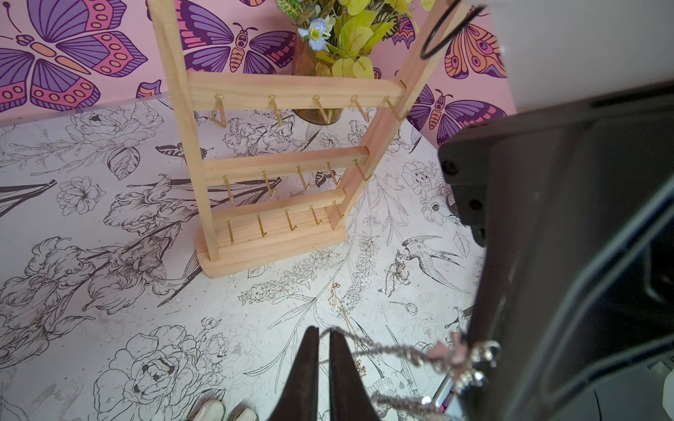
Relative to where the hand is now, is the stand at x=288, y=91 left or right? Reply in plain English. Hmm, left.
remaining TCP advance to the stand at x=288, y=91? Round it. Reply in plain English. 15cm.
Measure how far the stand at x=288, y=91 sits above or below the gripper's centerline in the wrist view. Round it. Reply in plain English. Should be 8cm up.
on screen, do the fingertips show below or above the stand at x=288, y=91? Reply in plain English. The fingertips appear below the stand at x=288, y=91 in the image.
